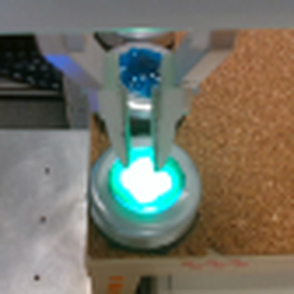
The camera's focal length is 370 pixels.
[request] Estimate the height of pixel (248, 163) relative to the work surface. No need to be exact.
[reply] 0 millimetres
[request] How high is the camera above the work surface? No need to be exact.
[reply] 228 millimetres
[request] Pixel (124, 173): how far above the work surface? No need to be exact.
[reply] 40 millimetres
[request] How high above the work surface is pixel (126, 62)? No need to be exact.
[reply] 45 millimetres
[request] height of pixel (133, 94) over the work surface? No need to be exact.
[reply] 42 millimetres
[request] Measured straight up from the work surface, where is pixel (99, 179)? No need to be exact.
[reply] 35 millimetres
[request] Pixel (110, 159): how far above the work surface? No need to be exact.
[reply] 37 millimetres
